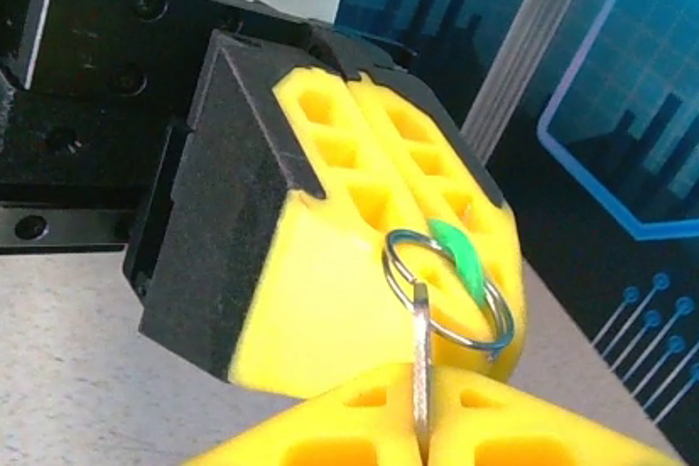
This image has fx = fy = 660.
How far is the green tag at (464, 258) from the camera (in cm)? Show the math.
Real size: about 1.4 cm
Edges: (440, 220), (485, 291)
Size in the image = sqrt((485 - 440)^2 + (291 - 220)^2) = 84 px
Distance = focal length * real size / size in the image = 660 * 1.4 / 84 = 11.0 cm
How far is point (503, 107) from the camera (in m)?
0.942
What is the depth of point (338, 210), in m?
0.099
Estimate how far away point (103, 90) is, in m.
0.122
